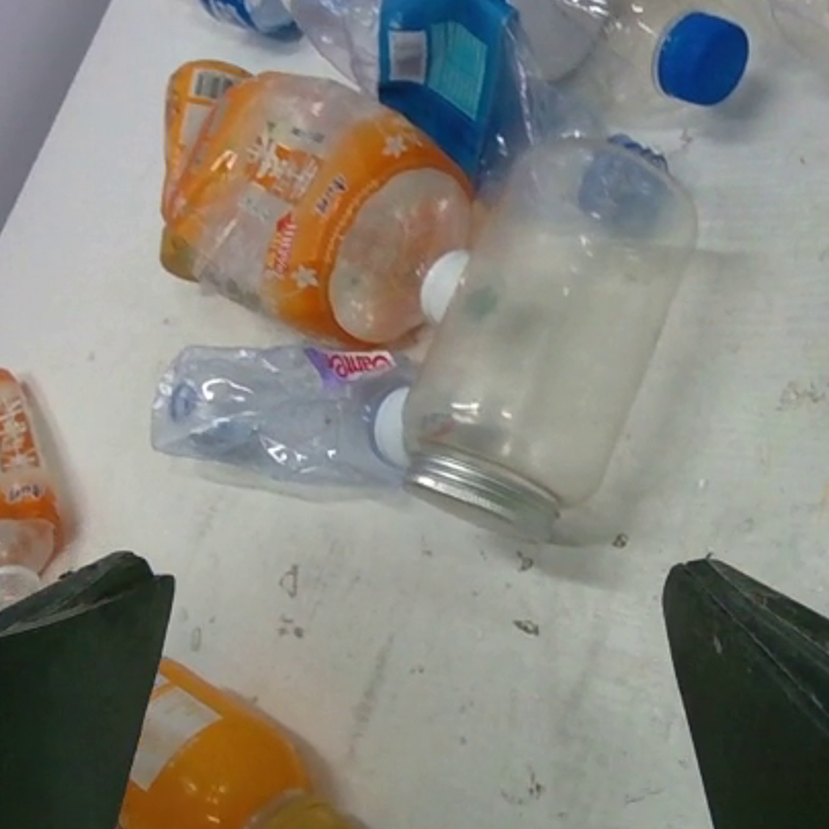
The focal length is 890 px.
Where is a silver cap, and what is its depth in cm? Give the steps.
Pixel: (484, 494)
Edges: (409, 463), (550, 523)
Size in the image = √((550 − 409)² + (523 − 463)²) = 153 px
Real size ≈ 5.0 cm
Distance from the camera = focal length × real size ÷ size in the image = 890 × 5.0 ÷ 153 = 29.1 cm
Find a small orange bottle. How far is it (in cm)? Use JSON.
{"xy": [224, 819], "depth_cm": 29.7}
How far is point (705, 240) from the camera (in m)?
0.331
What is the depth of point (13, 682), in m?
0.095
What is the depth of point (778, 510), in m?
0.278
